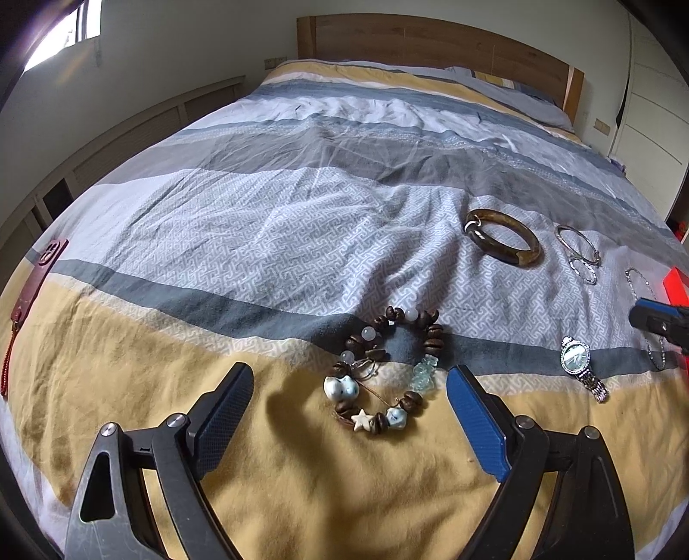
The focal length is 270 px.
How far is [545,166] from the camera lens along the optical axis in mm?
396

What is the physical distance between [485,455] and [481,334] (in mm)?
94

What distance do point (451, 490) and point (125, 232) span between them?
34.0 centimetres

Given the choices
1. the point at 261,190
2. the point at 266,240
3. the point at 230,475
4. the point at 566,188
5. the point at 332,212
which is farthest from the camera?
the point at 566,188

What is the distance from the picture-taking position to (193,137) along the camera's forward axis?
419 millimetres

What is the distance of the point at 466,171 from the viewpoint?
0.29 meters

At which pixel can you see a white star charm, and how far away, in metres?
[362,421], 0.114 metres

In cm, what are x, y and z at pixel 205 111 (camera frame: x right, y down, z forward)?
(-87.9, -110.4, 115.3)

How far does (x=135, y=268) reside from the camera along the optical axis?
0.560 feet

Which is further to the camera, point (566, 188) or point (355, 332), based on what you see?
point (566, 188)

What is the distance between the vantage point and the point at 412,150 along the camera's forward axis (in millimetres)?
334

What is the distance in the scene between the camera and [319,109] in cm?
50.2

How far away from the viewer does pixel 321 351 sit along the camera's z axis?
135 millimetres

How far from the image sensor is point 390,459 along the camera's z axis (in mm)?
103

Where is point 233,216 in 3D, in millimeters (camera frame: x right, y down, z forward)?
(-104, -68, 213)

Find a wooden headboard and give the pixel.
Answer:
[430, 38]

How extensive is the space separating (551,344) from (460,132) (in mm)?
476

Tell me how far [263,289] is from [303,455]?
0.10m
